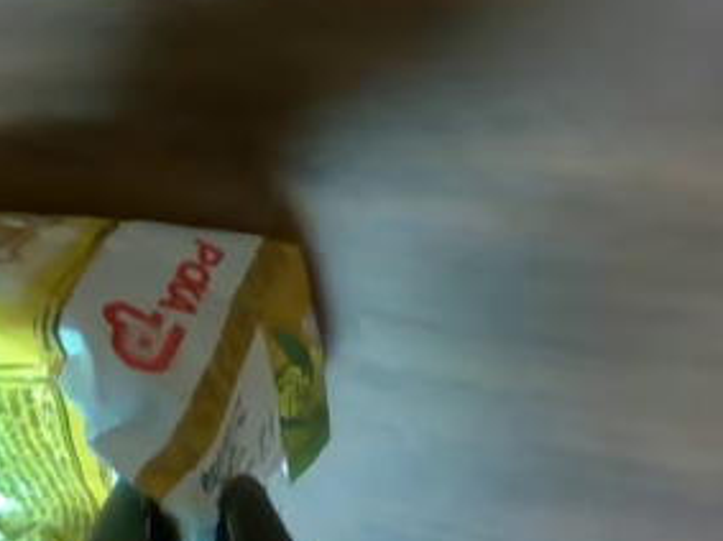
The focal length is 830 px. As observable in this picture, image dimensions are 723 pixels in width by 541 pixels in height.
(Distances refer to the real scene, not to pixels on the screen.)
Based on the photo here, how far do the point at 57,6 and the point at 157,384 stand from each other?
0.164 feet

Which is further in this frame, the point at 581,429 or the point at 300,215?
the point at 581,429

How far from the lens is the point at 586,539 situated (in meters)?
0.152

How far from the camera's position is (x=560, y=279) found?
12.2 centimetres

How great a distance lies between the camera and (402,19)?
3.96 inches

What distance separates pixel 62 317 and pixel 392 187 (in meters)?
0.047

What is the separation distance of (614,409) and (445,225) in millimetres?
41

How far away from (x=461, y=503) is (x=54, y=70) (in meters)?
0.097

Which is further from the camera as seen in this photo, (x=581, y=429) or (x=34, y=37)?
(x=581, y=429)

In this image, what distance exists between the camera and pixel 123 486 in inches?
3.32

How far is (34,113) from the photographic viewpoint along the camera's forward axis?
107 mm

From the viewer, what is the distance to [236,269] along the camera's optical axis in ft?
0.346

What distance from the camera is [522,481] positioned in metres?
0.144

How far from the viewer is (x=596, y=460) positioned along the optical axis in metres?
0.141

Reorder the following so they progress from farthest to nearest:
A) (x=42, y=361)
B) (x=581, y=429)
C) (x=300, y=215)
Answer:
(x=581, y=429)
(x=300, y=215)
(x=42, y=361)

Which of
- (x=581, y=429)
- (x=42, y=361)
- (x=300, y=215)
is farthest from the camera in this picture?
(x=581, y=429)

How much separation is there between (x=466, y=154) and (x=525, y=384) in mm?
40

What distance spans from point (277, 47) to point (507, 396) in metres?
0.065

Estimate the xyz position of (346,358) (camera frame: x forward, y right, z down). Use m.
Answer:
(0.131, -0.003, 0.013)

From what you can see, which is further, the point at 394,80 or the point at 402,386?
the point at 402,386

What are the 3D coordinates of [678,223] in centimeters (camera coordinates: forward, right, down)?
(11.7, 4.0, -0.6)

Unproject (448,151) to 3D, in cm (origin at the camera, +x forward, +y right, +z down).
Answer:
(11.1, 1.1, -1.5)

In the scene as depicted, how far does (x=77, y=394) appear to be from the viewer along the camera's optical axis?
0.085 metres
